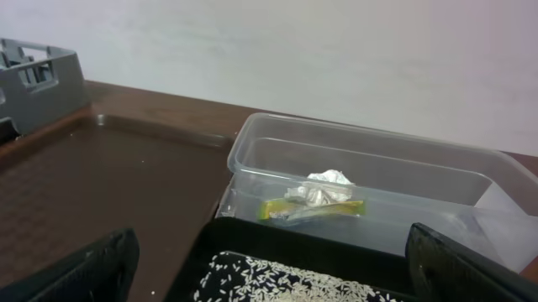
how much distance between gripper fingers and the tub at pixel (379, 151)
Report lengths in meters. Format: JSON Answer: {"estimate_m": 0.288}
